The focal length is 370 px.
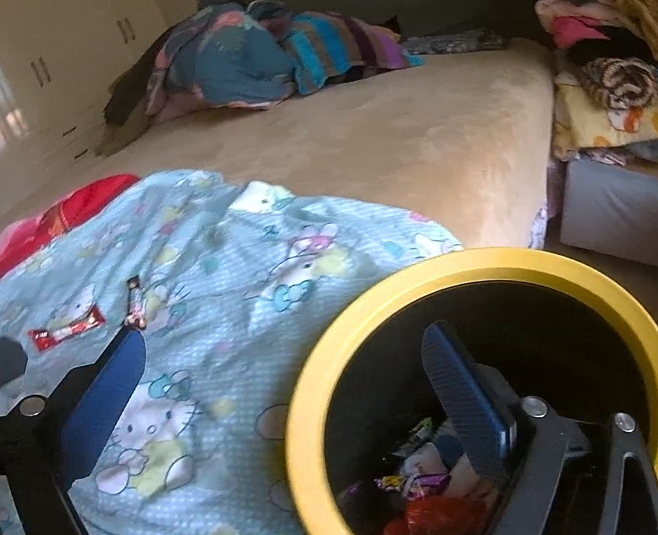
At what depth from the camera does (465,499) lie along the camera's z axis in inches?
11.08

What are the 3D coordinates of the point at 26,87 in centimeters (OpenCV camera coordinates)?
(-216.4, -128.0, 175.4)

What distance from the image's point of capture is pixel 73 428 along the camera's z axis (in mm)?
64

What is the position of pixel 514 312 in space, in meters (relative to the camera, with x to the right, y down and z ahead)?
(0.160, 0.041, 0.287)

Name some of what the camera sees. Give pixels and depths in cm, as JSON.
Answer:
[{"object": "yellow bin", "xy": [481, 266], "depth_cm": 28.1}]

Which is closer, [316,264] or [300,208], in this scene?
[316,264]

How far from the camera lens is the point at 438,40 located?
3.702 ft

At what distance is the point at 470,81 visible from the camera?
75.4 cm

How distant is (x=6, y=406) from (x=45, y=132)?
105.28 inches

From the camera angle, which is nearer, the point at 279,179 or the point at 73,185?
the point at 279,179

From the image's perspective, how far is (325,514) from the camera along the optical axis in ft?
0.550

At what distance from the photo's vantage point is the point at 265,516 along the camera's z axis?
0.216 m

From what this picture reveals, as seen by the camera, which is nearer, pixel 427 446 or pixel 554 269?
pixel 554 269

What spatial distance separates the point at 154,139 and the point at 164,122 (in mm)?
282

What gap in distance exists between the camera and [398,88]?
33.16 inches

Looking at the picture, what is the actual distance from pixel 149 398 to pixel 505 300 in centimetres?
31.2

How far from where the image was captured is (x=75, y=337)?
0.379 m

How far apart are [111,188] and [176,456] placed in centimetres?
68.0
